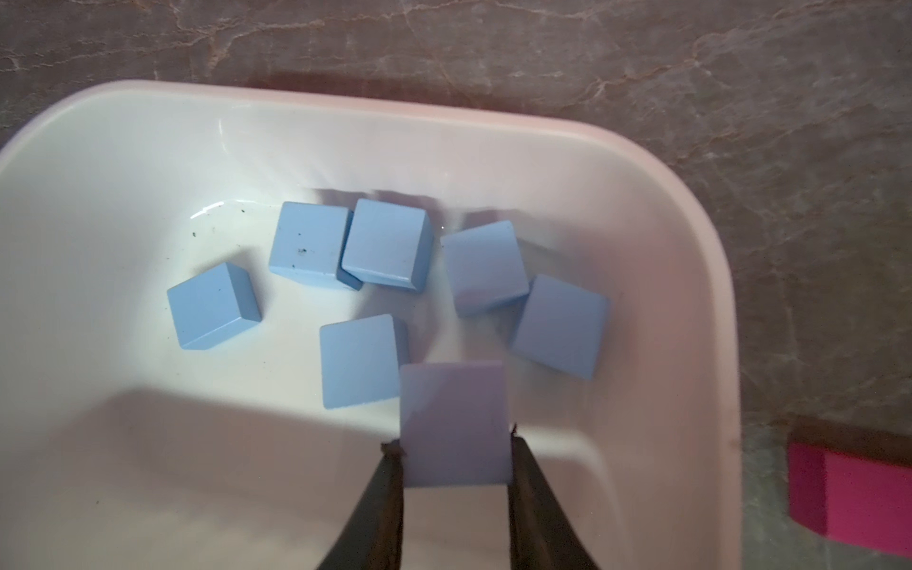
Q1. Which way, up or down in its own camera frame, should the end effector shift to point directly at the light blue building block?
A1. up

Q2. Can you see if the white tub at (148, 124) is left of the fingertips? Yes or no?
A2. yes

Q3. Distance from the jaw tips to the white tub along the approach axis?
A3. roughly 7.2cm

